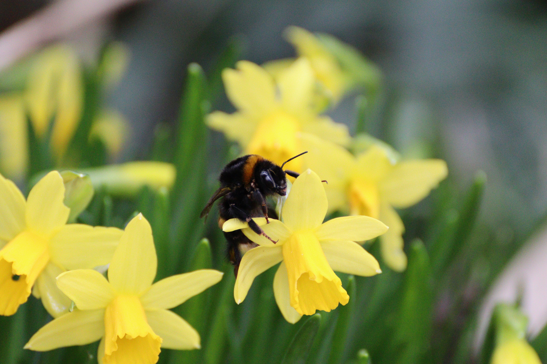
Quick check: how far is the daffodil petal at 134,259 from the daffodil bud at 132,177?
about 71 millimetres

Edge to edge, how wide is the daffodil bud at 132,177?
about 11 millimetres

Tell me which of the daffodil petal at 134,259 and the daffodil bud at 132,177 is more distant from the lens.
the daffodil bud

